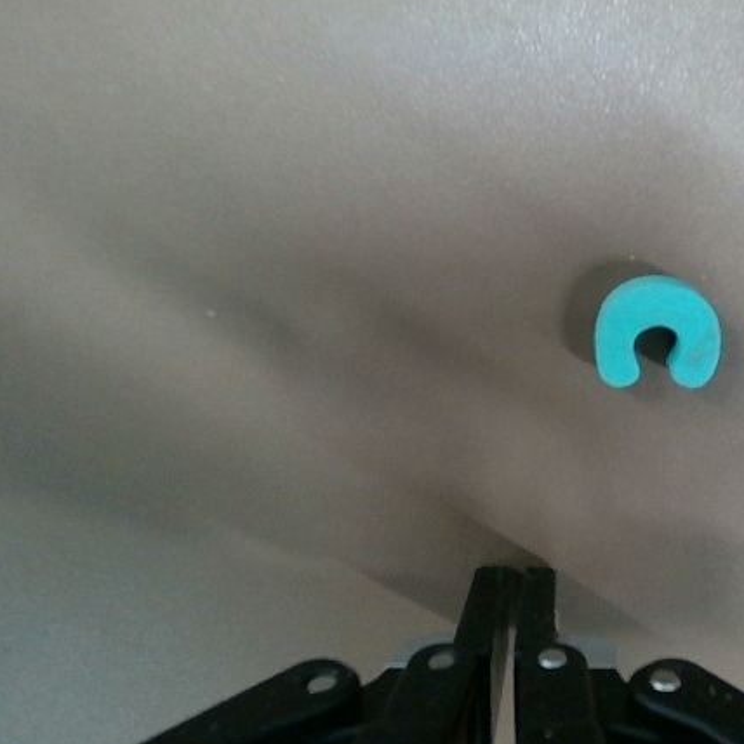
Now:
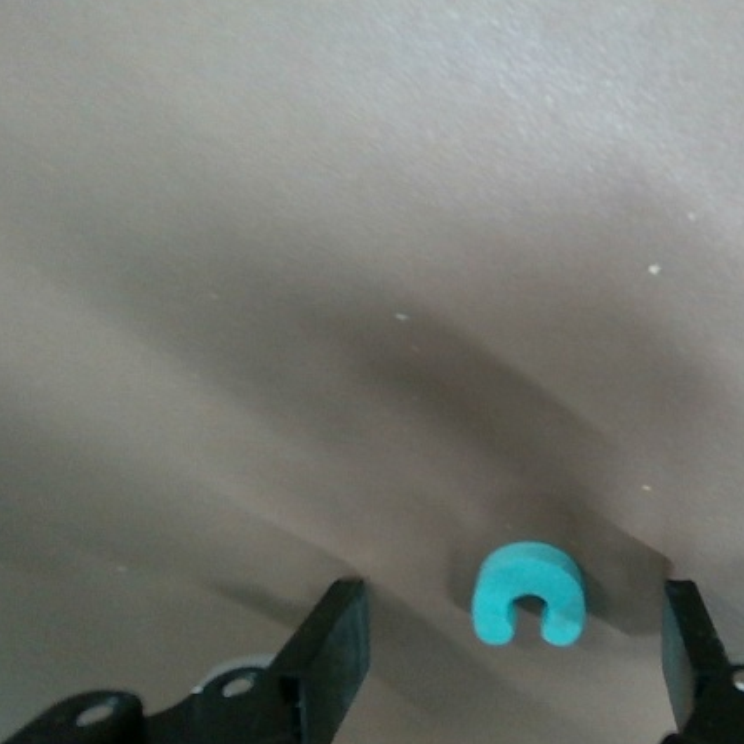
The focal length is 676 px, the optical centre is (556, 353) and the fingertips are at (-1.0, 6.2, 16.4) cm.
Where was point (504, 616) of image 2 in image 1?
[630, 352]
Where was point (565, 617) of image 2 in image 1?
[699, 352]
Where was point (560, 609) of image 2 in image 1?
[693, 342]
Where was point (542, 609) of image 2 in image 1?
[670, 350]
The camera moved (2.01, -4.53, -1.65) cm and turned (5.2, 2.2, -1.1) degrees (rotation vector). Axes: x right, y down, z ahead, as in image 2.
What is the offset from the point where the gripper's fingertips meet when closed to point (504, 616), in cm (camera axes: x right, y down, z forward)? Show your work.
Match in image 1: (630, 352)
Lens distortion: small
Corrected for the turn = (630, 352) rotated by (-5.2, -2.2, 1.1) degrees = (603, 415)
Shift in y = 415 − 616 = -201 px
Pixels from centre = 415 − 353 = 62 px
Depth = (focal length × move down − pixels from centre × move ahead) ÷ shift = (676 × (-4.53) − 62 × (-1.65)) ÷ (-201) = (-3062.28 − (-102.3)) ÷ (-201) = -2959.98 ÷ (-201) = 14.7 cm
Right of the camera = (x − centre x) × depth ÷ focal length = (504 − 556) × 14.7 ÷ 676 = -1.1 cm
Down from the camera = (y − centre y) × depth ÷ focal length = (616 − 353) × 14.7 ÷ 676 = 5.7 cm
Offset = (right, down, depth) − fingertips = (-1.1, 5.7, 14.7) − (-1.0, 6.2, 16.4) = (-0.1, -0.5, -1.7) cm
Between the fingers? yes
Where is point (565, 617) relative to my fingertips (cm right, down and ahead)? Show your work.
Match in image 1: (699, 352)
Lens distortion: small
Corrected for the turn = (699, 352) rotated by (-5.2, -2.2, 1.1) degrees = (672, 416)
Shift in y = 416 − 617 = -201 px
Pixels from centre = 416 − 353 = 63 px
Depth = (focal length × move down − pixels from centre × move ahead) ÷ shift = (676 × (-4.53) − 63 × (-1.65)) ÷ (-201) = (-3062.28 − (-103.95)) ÷ (-201) = -2958.33 ÷ (-201) = 14.7 cm
Right of the camera = (x − centre x) × depth ÷ focal length = (565 − 556) × 14.7 ÷ 676 = 0.2 cm
Down from the camera = (y − centre y) × depth ÷ focal length = (617 − 353) × 14.7 ÷ 676 = 5.7 cm
Offset = (right, down, depth) − fingertips = (0.2, 5.7, 14.7) − (-1.0, 6.2, 16.4) = (1.2, -0.5, -1.7) cm
Between the fingers? yes
